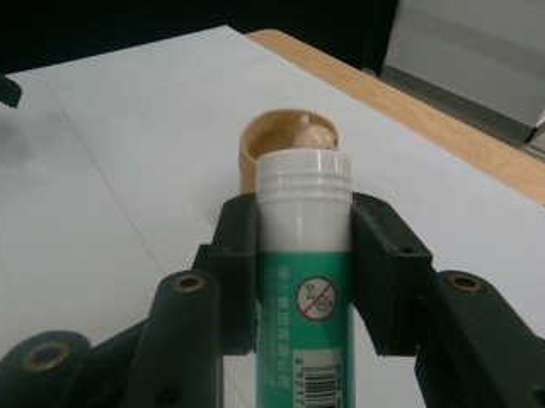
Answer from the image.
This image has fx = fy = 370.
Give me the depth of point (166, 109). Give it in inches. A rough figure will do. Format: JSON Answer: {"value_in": 17}
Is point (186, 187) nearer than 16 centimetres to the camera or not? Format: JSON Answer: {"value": false}
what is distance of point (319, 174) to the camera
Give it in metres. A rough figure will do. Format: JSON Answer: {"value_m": 0.09}
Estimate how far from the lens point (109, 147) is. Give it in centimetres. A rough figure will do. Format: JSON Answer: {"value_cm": 37}
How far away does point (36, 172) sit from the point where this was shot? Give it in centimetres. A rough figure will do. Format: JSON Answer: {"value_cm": 34}
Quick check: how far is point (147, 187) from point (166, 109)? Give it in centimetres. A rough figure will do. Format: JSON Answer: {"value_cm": 13}
